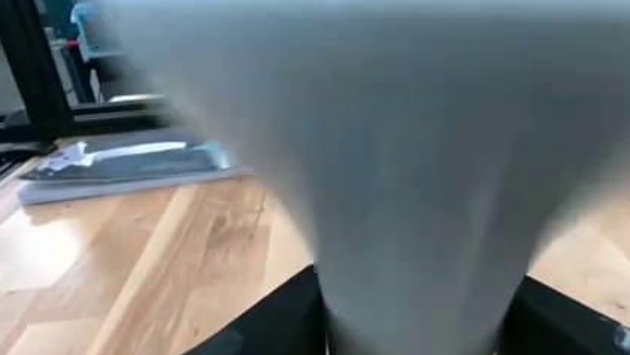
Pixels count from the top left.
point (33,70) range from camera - 22.3 in
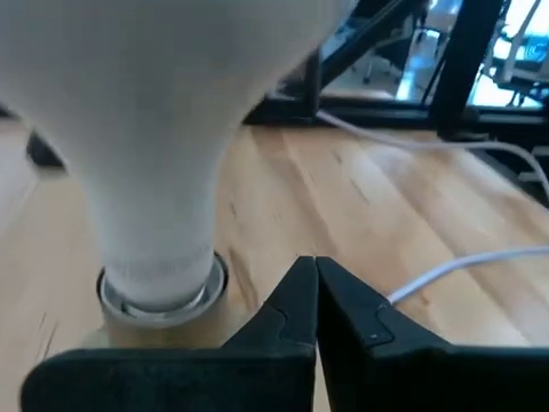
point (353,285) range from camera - 3.3 in
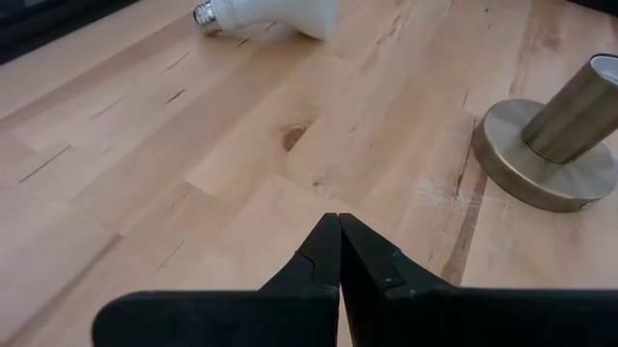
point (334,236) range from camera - 3.4 in
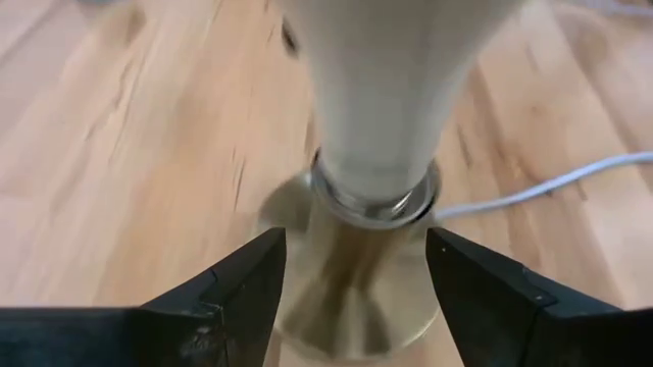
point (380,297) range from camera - 5.9 in
